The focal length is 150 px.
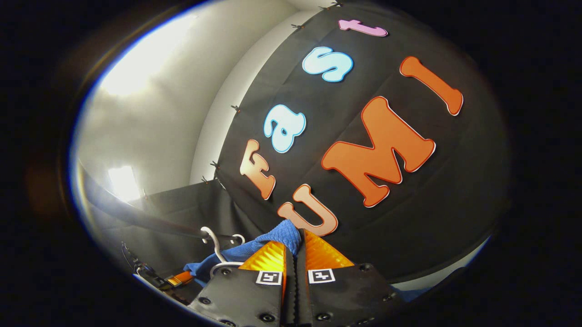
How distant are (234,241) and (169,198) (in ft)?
2.92

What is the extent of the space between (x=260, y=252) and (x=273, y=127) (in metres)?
0.72

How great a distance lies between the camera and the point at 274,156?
74.7cm

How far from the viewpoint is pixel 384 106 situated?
16.05 inches

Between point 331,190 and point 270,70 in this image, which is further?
point 270,70

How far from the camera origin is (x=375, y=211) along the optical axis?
47.9cm

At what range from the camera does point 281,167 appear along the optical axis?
2.391 ft

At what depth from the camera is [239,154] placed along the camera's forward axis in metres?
0.95

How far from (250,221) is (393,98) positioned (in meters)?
1.23

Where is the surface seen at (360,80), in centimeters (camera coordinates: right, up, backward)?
(27.0, 39.3, -43.6)

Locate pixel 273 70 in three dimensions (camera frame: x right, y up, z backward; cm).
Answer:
(-11.7, 65.8, -69.0)

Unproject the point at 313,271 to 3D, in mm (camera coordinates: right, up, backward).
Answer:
(12, -72, -65)

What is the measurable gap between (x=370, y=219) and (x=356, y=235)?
0.395 feet

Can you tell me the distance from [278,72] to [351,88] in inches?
18.02

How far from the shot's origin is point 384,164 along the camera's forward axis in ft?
1.44

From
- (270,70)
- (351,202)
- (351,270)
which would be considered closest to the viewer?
(351,270)

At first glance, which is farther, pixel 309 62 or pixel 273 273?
pixel 309 62

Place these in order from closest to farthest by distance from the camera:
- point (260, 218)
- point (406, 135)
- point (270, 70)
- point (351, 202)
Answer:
point (406, 135) < point (351, 202) < point (270, 70) < point (260, 218)

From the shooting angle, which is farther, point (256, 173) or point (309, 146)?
point (256, 173)

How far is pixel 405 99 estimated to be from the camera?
35.4 centimetres

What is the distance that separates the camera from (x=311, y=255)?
9.1cm

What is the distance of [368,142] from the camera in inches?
18.24

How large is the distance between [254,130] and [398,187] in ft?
2.66
